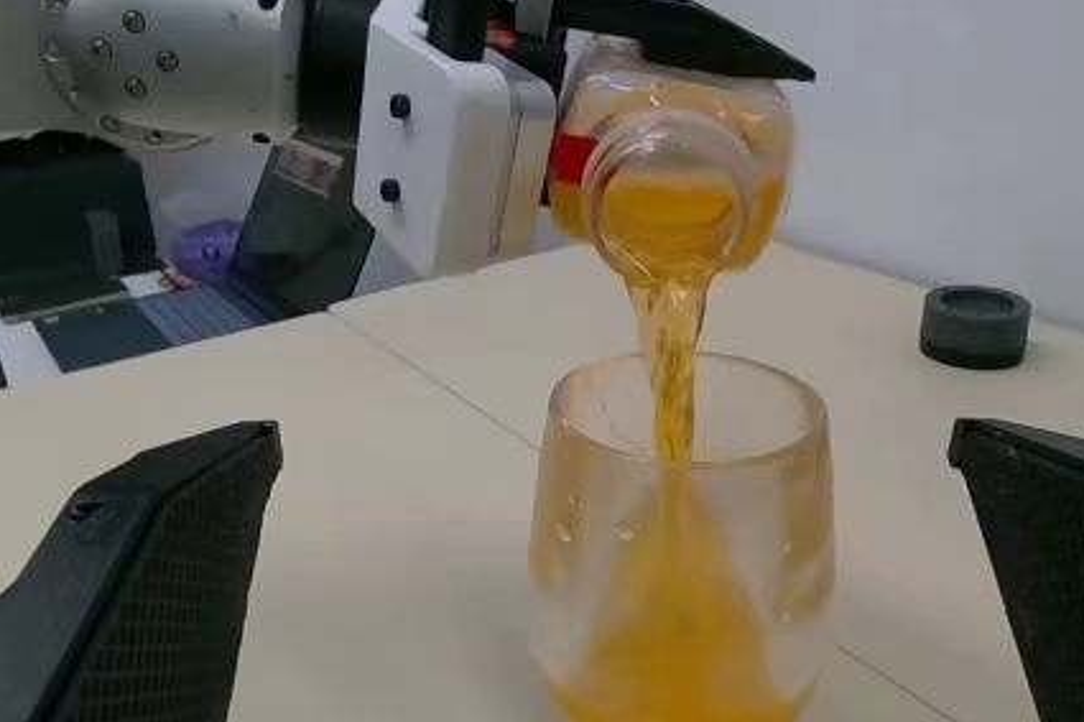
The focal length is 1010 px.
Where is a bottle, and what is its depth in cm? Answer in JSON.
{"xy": [672, 159], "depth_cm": 22.0}
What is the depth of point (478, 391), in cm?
62.3
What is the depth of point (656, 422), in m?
0.230
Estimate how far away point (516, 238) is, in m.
0.228
